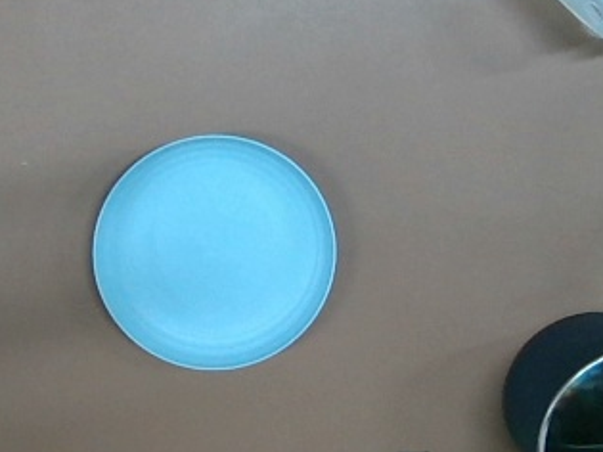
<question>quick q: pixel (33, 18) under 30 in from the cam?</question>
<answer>yes</answer>
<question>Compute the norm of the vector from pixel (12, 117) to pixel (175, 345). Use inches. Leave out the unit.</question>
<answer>9.2</answer>
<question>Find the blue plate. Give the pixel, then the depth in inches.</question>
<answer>(217, 253), 24.6 in</answer>
